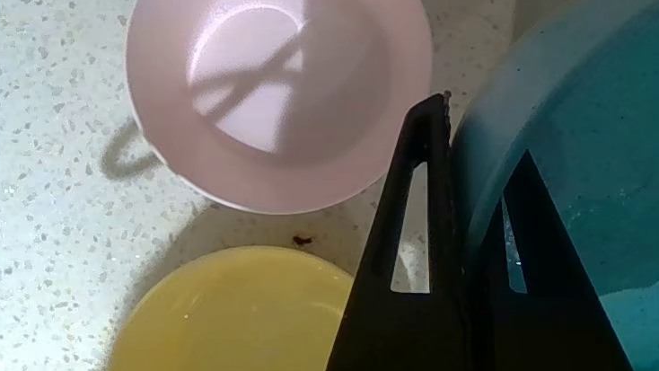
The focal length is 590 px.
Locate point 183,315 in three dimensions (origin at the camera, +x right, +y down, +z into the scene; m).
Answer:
(-0.064, 0.058, 0.282)

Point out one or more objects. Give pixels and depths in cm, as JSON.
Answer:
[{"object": "pale pink bowl", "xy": [277, 54], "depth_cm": 25.7}, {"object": "yellow bowl", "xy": [224, 343], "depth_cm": 28.4}]

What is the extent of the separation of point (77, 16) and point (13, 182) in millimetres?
76

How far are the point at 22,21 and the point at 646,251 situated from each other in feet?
0.828

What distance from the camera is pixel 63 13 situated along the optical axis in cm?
25.6

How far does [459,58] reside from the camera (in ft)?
0.871

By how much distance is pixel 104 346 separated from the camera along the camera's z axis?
0.920 ft

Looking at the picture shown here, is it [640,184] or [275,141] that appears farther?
[275,141]

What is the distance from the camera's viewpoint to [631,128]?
5.31 inches

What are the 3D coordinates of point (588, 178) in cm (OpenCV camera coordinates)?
(6.5, -0.2, 14.1)

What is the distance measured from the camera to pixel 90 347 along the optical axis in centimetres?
28.1

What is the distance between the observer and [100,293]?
0.902 ft

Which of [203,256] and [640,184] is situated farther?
[203,256]

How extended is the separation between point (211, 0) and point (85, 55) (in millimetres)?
59

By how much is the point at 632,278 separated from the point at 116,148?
0.210 meters

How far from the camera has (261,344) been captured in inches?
11.16

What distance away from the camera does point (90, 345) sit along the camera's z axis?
0.919 feet
